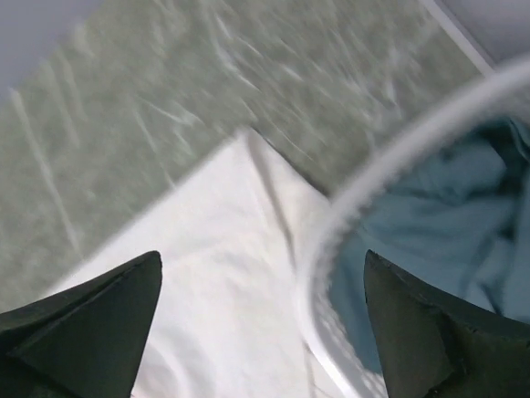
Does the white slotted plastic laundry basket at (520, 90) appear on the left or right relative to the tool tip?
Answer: For the white slotted plastic laundry basket, it's right.
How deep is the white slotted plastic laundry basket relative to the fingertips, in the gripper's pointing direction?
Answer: About 10.2 centimeters along the axis.
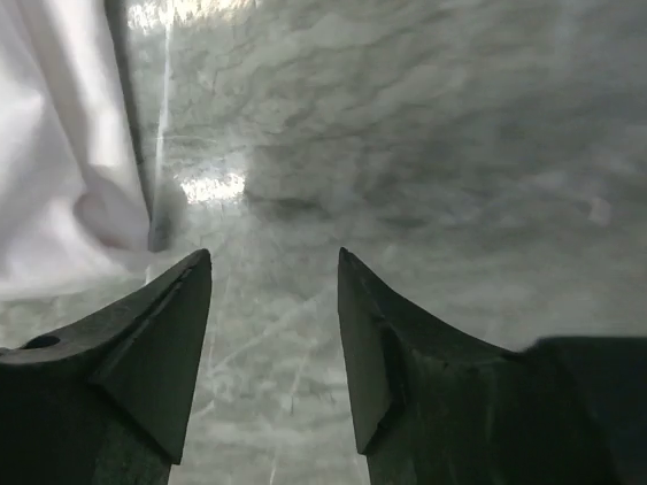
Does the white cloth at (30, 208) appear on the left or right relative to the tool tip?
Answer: For the white cloth, it's left.
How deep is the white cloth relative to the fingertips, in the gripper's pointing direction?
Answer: About 1.3 centimeters along the axis.
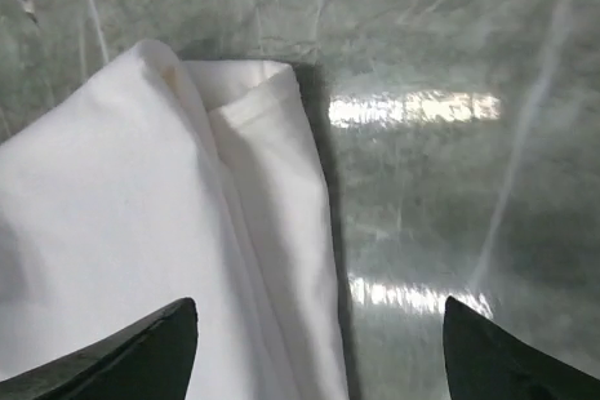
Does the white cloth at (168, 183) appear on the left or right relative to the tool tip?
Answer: For the white cloth, it's left.
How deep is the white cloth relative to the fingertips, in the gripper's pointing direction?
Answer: About 6.2 centimeters along the axis.
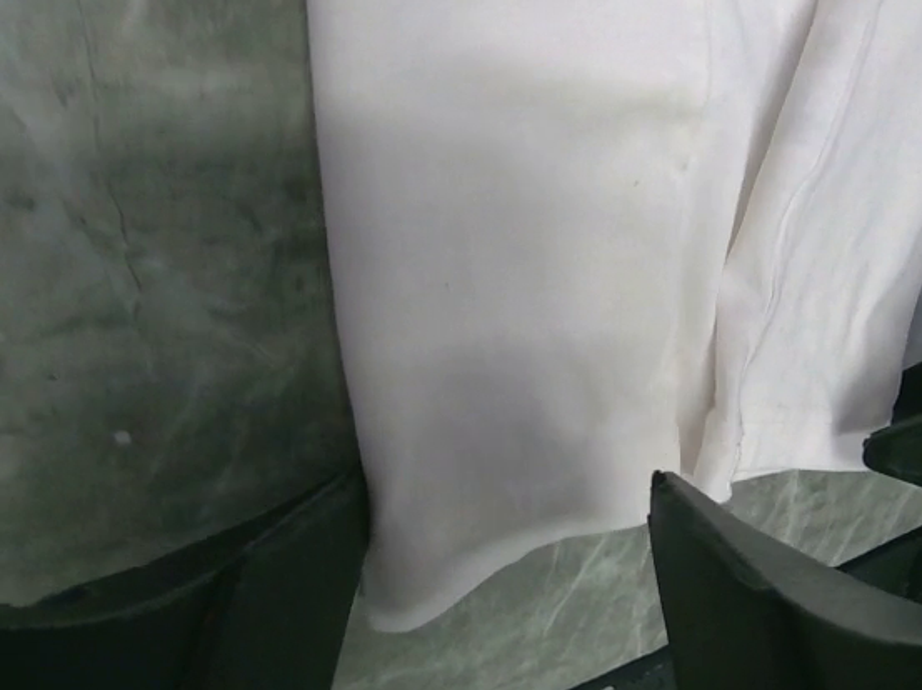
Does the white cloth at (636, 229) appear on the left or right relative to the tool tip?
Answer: For the white cloth, it's right.
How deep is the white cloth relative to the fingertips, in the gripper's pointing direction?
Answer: About 6.3 centimeters along the axis.
